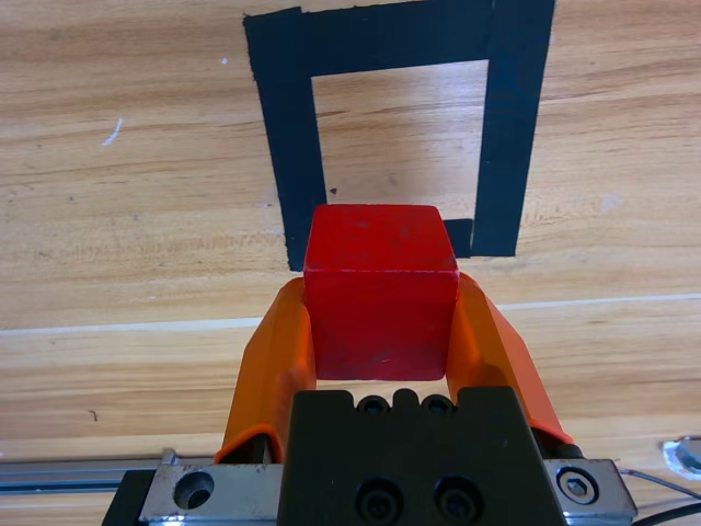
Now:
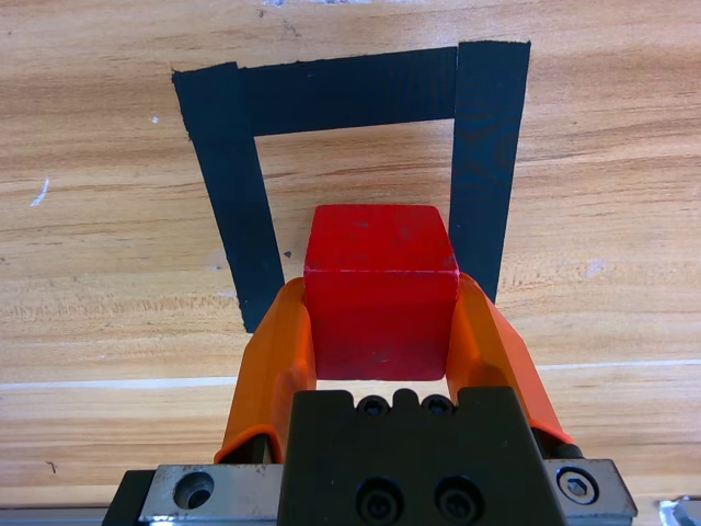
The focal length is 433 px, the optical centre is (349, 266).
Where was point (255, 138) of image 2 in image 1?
[312, 78]
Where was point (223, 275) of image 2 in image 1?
[273, 212]
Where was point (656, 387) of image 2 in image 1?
[661, 322]
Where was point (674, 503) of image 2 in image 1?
[676, 444]
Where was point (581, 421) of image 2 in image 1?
[592, 358]
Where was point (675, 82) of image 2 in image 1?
[680, 24]
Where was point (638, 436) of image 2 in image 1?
[644, 374]
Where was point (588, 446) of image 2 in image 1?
[599, 385]
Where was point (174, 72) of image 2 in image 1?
[246, 16]
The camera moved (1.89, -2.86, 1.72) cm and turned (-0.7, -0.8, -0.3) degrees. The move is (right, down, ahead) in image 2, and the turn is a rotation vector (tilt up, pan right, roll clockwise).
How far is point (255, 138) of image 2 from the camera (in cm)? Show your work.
In image 1: (312, 78)
Lens distortion: small
Without the rotation = (312, 78) rotated by (0.7, 0.8, 0.3) degrees = (319, 72)
Disparity in y = 72 - 138 = -66 px
Pixels from centre = 72 - 266 = -194 px
Depth = (focal length · move down - pixels from centre · move ahead) / disparity = (433 · (-2.86) - (-194) · 1.72) / (-66) = (-1238.38 - (-333.68)) / (-66) = -904.7 / (-66) = 13.7 cm
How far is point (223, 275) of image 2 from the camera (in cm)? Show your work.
In image 1: (273, 212)
Lens distortion: small
Without the rotation = (273, 212) rotated by (0.7, 0.8, 0.3) degrees = (279, 206)
Disparity in y = 206 - 275 = -69 px
Pixels from centre = 206 - 266 = -60 px
Depth = (focal length · move down - pixels from centre · move ahead) / disparity = (433 · (-2.86) - (-60) · 1.72) / (-69) = (-1238.38 - (-103.2)) / (-69) = -1135.18 / (-69) = 16.5 cm
